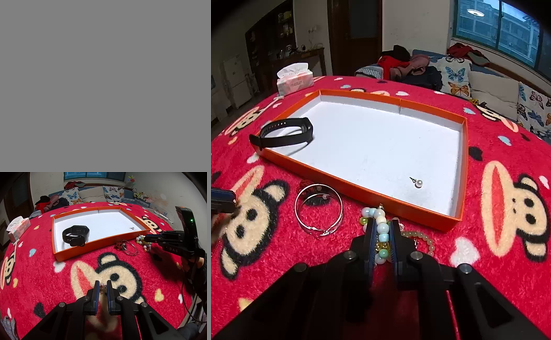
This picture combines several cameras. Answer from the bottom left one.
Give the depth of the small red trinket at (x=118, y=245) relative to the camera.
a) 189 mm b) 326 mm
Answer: a
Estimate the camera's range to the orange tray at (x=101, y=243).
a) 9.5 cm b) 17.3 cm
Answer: b
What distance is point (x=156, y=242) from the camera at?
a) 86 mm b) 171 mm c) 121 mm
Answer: b
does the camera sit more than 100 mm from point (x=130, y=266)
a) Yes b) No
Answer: a
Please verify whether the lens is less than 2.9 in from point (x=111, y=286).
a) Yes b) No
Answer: b
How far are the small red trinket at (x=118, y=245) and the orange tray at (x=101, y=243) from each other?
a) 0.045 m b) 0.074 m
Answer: a
